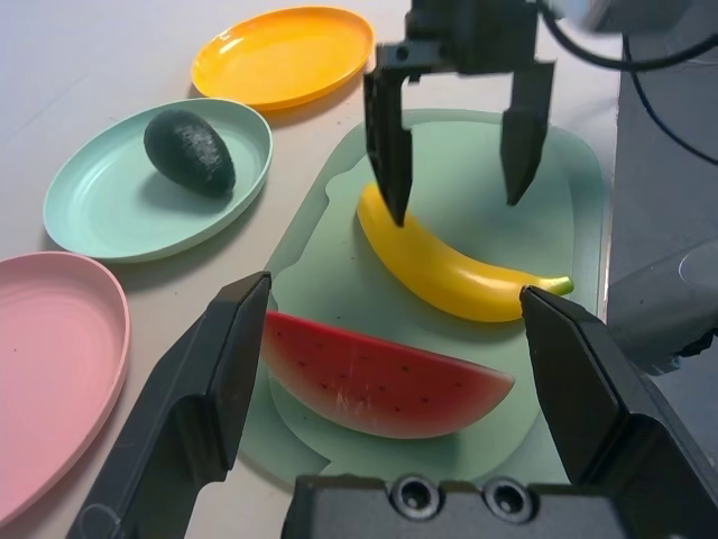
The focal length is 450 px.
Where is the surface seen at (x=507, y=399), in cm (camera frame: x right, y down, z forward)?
(7.5, 6.4, 22.1)

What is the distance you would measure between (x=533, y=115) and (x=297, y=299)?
17.1 cm

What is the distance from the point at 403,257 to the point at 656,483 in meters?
0.192

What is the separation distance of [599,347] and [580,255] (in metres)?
0.200

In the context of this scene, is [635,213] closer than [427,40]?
No

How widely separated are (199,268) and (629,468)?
0.284m

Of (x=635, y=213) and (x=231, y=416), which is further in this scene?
(x=635, y=213)

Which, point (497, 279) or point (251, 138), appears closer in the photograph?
point (497, 279)

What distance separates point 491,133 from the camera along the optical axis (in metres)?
0.352

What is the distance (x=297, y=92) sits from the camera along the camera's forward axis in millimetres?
429

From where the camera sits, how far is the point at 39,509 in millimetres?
225

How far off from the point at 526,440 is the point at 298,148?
284mm

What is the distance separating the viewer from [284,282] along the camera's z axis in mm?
286

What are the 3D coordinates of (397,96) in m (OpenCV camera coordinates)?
(0.019, -0.085, 0.213)

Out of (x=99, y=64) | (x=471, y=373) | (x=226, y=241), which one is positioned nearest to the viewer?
(x=471, y=373)

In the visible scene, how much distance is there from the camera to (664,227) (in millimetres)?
1117

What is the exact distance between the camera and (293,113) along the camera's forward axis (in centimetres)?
41.5

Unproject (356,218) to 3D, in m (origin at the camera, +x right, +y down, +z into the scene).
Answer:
(-0.001, -0.038, 0.317)

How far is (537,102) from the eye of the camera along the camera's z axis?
23.4 cm

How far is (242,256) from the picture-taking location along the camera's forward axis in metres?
0.312

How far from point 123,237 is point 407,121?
248 millimetres

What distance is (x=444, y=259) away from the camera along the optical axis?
0.248 metres

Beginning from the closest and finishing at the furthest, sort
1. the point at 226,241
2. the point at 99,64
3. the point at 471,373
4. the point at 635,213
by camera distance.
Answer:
the point at 471,373
the point at 226,241
the point at 99,64
the point at 635,213
